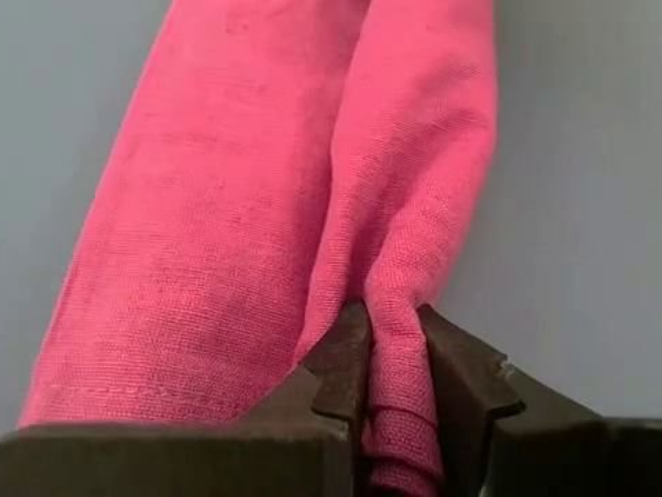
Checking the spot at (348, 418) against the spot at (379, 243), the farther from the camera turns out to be the spot at (379, 243).
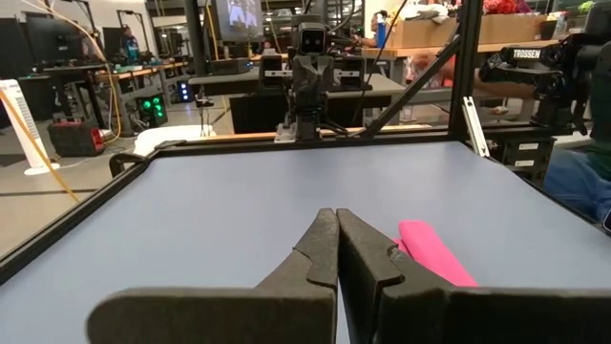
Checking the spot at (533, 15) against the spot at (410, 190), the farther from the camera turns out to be the spot at (533, 15).
